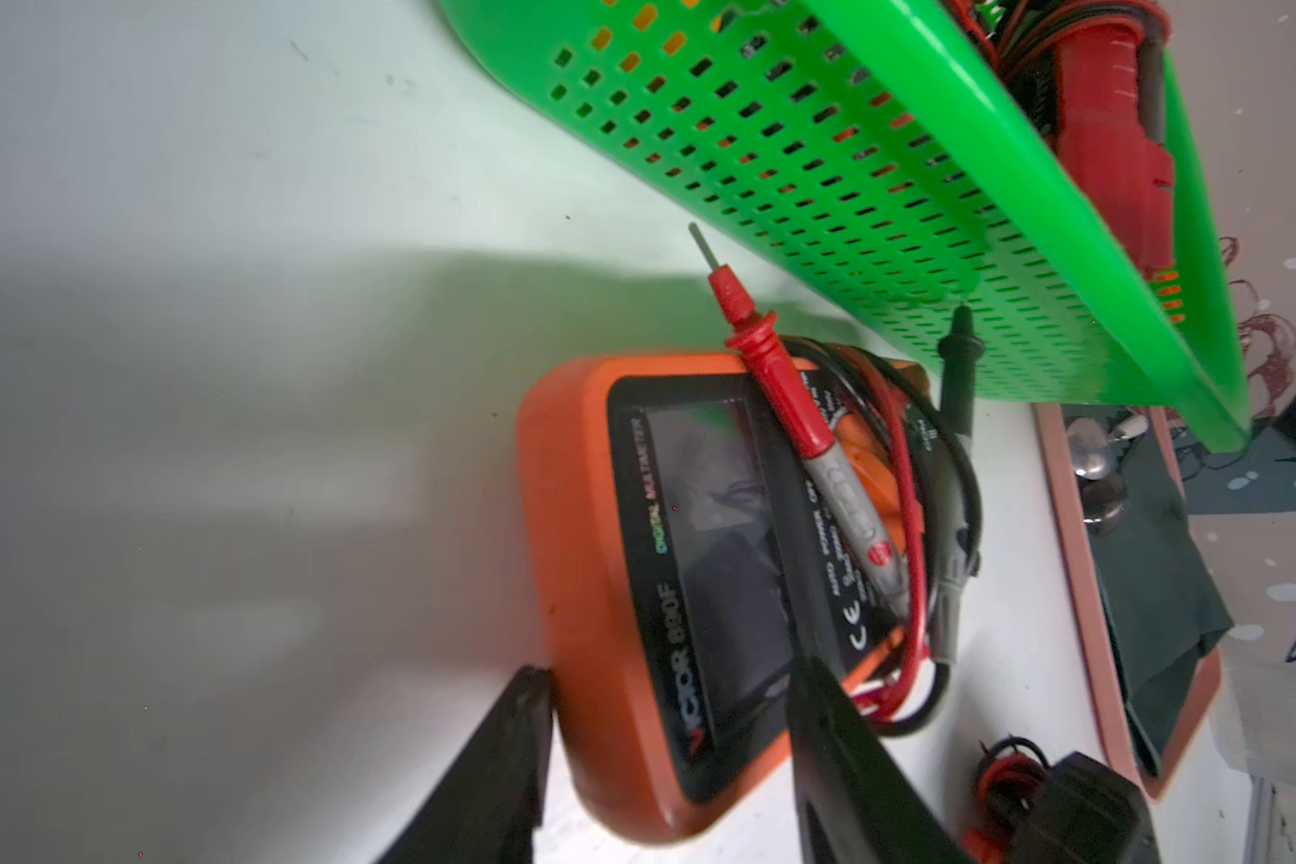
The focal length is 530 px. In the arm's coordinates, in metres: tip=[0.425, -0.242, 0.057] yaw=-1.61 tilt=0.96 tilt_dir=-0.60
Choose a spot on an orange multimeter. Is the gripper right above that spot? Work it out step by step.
Orange multimeter: pixel (583, 535)
Going straight down, the gripper lands at: (674, 682)
Gap right in the image ≈ -0.022 m
Gap up in the image ≈ 0.023 m
Image right, in the arm's axes = (cos(yaw), sin(yaw)) = (cos(-1.61), sin(-1.61)) = (-0.039, -0.999)
Image up, in the arm's axes = (-sin(yaw), cos(yaw)) = (0.999, -0.039)
Move = gap right × image right + gap up × image up = -0.022 × (-0.039, -0.999) + 0.023 × (0.999, -0.039) = (0.024, 0.021) m
Goal = tip + move = (0.425, -0.242) + (0.024, 0.021) = (0.449, -0.221) m
Distance to move = √(0.024² + 0.021²) = 0.032 m
Lined up (within 0.02 m)? 0.032 ≥ 0.02, so no
